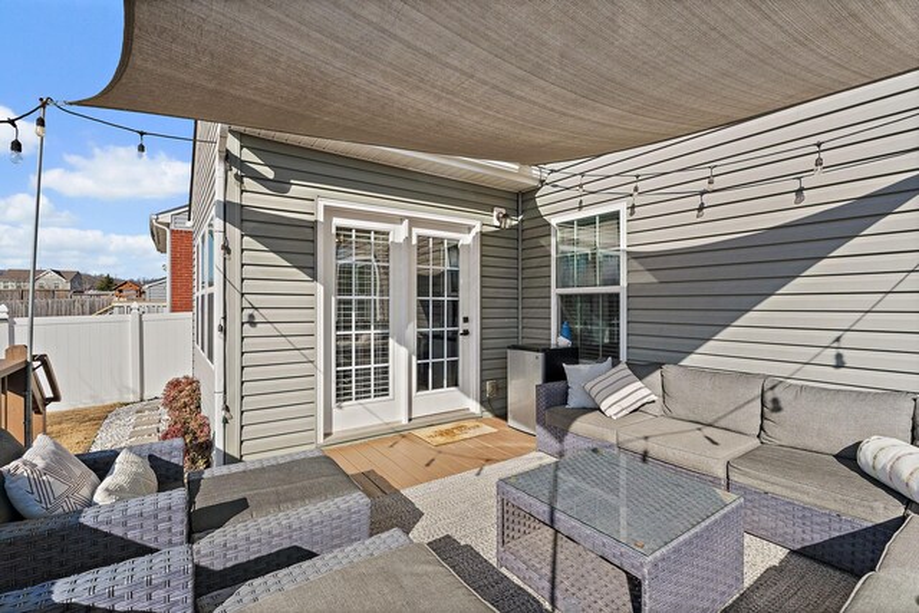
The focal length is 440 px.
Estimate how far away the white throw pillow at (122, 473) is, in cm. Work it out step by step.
Edges: (94, 491), (157, 491)
Real span ≈ 28.8 cm
Span in the image = 157 - 94 = 63 px
Depth = focal length · real span / span in the image = 440 · 28.8 / 63 = 201.1 cm
